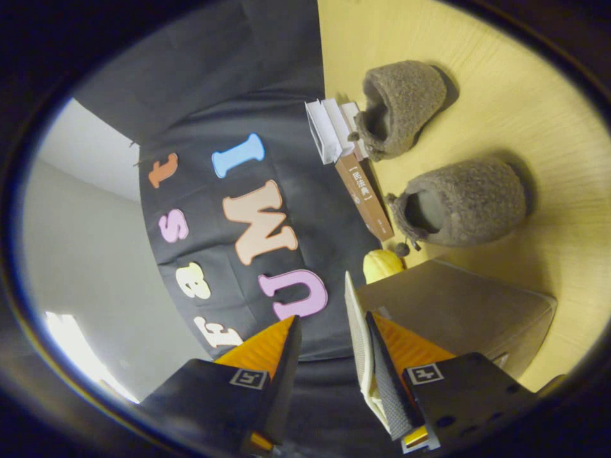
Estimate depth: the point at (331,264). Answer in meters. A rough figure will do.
The depth is 0.99 m.
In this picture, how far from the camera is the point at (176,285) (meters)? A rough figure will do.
I'd estimate 1.04 m.
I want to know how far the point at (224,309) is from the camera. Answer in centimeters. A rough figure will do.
101 cm, roughly.
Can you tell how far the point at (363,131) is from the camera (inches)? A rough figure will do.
Somewhere near 9 in.
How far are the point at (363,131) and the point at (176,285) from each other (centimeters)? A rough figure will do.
My estimate is 129 cm.
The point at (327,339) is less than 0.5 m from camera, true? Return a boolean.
false
